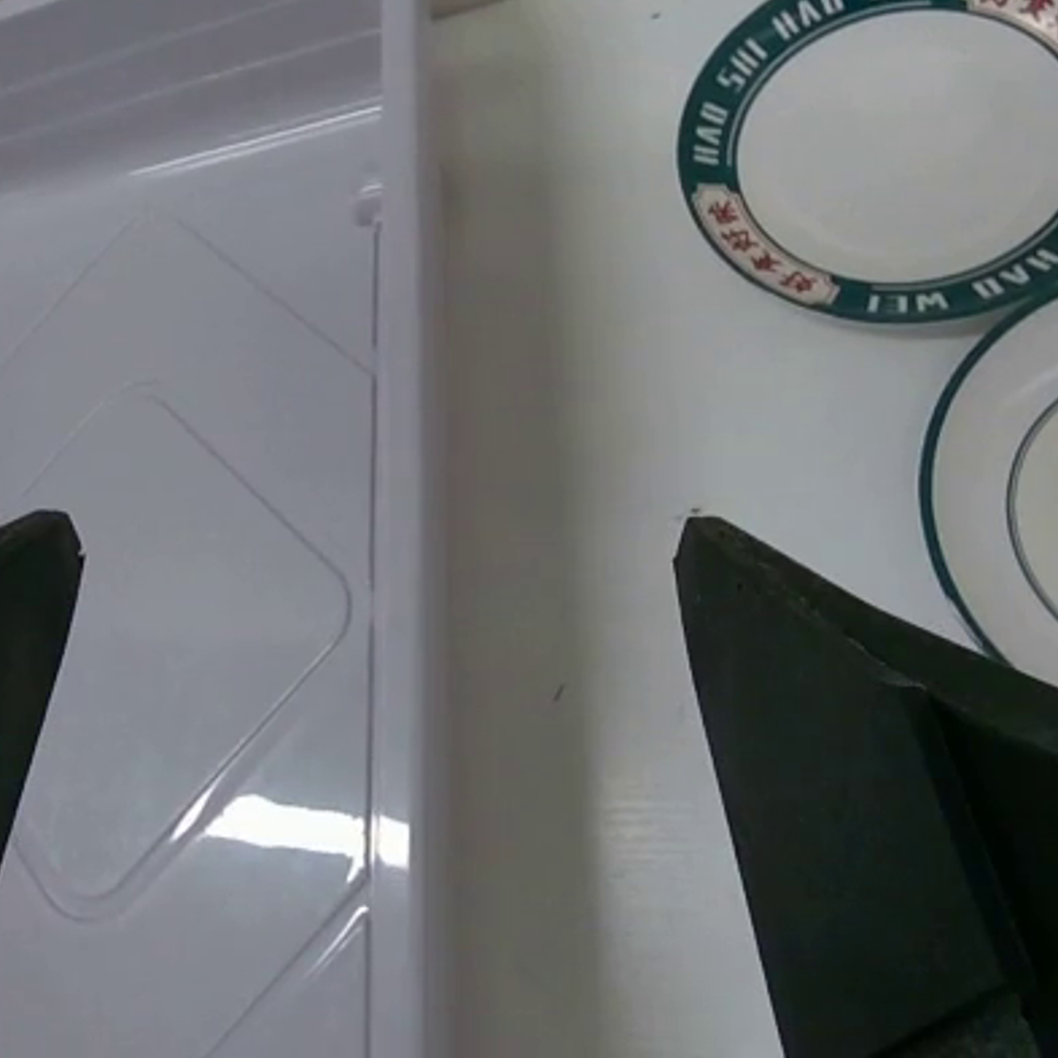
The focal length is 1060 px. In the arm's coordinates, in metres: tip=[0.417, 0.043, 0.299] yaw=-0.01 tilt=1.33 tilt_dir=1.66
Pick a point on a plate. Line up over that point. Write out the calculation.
Plate: at (924, 130)
Where the gripper would land: (695, 759)
Error right in the picture ≈ 0.121 m
Error up in the picture ≈ 0.240 m
Picture right, in the arm's axes = (cos(yaw), sin(yaw)) = (cos(-0.01), sin(-0.01)) = (1.000, -0.010)
Picture up, in the arm's axes = (-sin(yaw), cos(yaw)) = (0.010, 1.000)
Move = error right · picture right + error up · picture up = 0.121 · (1.000, -0.010) + 0.240 · (0.010, 1.000) = (0.123, 0.239) m
Target = tip + move = (0.417, 0.043) + (0.123, 0.239) = (0.540, 0.282) m
Distance to move = √(0.123² + 0.239²) = 0.269 m
Lined up already (within 0.02 m)? 0.269 ≥ 0.02, so no
